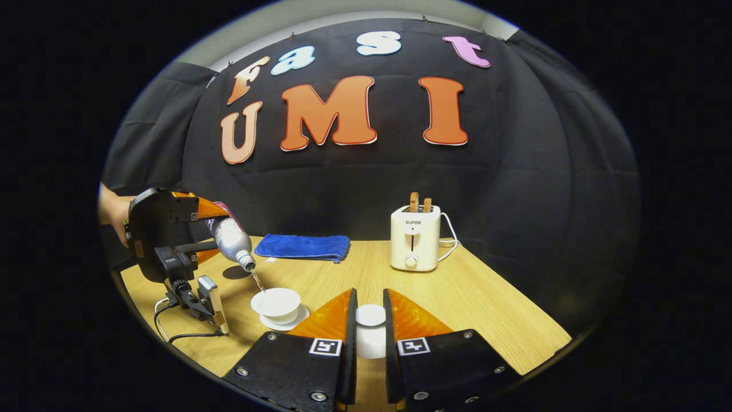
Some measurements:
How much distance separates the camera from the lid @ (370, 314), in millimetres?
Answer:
111
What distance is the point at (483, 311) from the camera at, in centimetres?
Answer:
21.6
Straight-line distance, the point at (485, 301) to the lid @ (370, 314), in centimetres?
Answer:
27.3
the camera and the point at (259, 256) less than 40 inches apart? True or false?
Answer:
True.
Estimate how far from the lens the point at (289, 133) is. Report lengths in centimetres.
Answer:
57.0
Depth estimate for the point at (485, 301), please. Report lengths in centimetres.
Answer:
24.2
